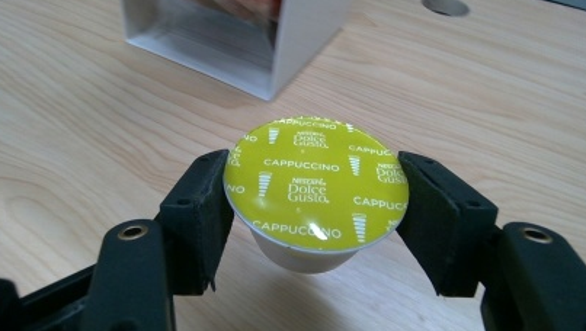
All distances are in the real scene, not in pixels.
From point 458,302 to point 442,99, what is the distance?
14.5 centimetres

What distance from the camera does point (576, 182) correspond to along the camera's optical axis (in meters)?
0.190

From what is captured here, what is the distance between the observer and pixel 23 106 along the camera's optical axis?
0.197m

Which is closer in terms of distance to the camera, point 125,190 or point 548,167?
point 125,190

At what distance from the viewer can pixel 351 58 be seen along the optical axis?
25.4 centimetres

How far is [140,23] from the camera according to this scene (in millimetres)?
251

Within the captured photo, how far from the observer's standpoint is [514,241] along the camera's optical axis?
0.062 metres

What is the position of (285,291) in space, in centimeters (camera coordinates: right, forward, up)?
(-0.3, 13.8, -5.5)

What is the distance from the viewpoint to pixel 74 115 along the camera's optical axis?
0.640 ft

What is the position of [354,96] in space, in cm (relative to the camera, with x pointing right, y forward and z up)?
(4.3, 22.4, 4.9)

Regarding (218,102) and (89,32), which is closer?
(218,102)

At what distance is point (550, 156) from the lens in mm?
202

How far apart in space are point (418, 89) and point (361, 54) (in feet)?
0.184

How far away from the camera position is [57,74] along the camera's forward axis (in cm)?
21.8

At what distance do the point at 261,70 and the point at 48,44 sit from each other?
168 mm

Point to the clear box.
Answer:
[229, 34]

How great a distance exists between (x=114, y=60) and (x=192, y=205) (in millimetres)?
219

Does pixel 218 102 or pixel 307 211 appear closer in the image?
pixel 307 211
